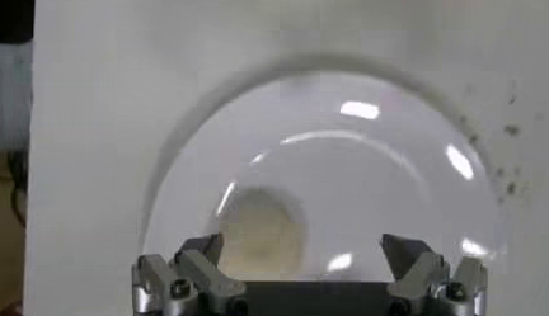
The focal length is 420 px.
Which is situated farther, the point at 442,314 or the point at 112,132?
the point at 112,132

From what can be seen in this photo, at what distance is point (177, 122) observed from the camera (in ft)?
1.19

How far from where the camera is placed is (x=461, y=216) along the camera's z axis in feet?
1.24

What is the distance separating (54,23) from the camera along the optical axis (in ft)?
1.17

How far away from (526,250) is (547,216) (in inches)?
1.48

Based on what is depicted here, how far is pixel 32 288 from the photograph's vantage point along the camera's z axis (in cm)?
35.3

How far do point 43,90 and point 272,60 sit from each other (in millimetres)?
195

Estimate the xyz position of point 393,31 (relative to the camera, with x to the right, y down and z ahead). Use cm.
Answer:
(10.8, -11.5, 37.6)

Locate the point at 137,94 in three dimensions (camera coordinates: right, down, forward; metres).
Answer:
(-0.117, -0.054, 0.361)

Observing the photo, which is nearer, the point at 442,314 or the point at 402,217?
the point at 442,314

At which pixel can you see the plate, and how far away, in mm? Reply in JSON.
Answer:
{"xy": [381, 188], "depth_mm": 373}

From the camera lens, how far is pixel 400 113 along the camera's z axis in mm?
372

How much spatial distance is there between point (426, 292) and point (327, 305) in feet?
0.12

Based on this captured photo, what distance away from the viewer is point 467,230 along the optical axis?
377 millimetres

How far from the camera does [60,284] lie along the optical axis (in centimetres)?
35.5

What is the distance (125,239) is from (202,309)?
0.761 feet

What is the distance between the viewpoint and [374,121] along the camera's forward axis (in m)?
0.37

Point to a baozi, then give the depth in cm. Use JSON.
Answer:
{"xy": [261, 232], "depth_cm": 36.5}
